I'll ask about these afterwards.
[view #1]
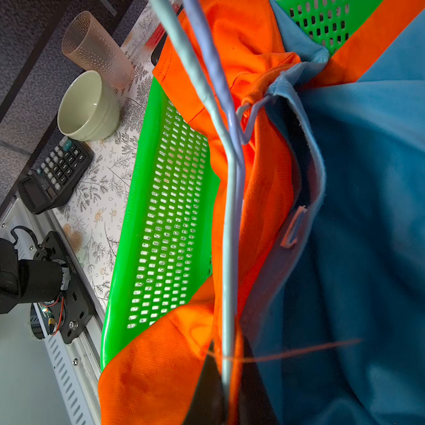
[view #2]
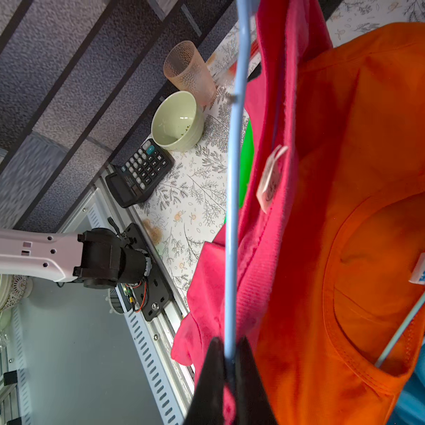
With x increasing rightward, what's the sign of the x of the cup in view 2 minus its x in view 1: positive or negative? Positive.
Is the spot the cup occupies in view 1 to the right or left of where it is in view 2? Left.
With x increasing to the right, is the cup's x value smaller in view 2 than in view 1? No.
